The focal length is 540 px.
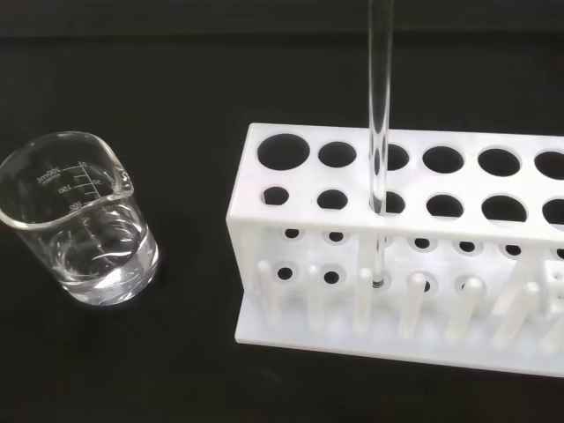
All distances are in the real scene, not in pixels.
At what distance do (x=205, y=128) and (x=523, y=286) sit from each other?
27.3 centimetres

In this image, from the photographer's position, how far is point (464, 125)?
0.422m

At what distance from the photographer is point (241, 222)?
0.277 metres

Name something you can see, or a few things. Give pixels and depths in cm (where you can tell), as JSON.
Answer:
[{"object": "white test tube rack", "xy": [415, 256], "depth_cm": 35.1}, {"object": "small glass beaker", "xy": [78, 220]}, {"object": "clear glass rod", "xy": [381, 115]}]

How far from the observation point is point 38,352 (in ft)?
1.097

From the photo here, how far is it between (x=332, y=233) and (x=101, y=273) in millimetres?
152

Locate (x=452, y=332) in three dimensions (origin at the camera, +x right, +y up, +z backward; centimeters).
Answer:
(9.5, -6.9, -30.8)

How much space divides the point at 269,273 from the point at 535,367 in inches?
6.27

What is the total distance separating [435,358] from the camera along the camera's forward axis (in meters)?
0.311

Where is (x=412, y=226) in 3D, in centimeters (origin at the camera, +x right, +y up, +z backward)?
(6.3, -0.7, -26.4)

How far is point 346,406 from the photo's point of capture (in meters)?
0.302

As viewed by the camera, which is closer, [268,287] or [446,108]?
[268,287]

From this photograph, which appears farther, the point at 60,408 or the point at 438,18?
the point at 438,18

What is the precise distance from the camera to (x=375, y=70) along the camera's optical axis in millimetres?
200

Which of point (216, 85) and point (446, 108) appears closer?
point (446, 108)

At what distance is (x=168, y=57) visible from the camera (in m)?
0.499

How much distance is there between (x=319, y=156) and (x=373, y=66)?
10.6 centimetres

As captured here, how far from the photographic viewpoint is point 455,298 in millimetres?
331
